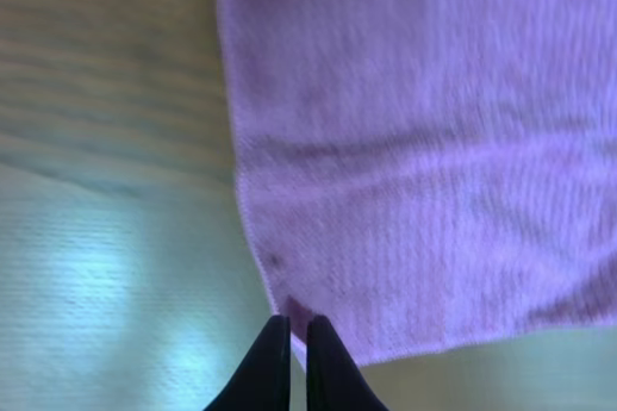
Distance from the end of the fingers to the purple cloth at column 450, row 106, please. Round it. -> 19 cm.
